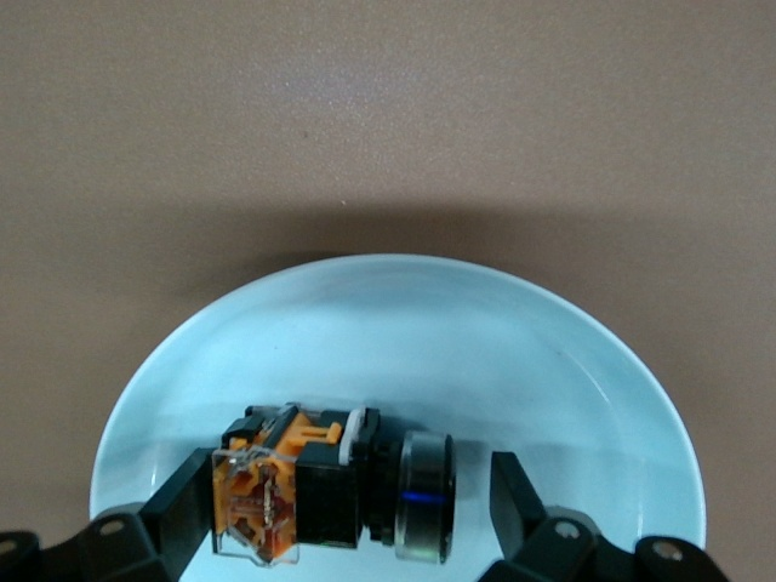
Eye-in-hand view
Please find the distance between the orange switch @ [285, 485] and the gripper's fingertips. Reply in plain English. The distance separating the orange switch @ [285, 485] from the fingertips is 4.3 cm.
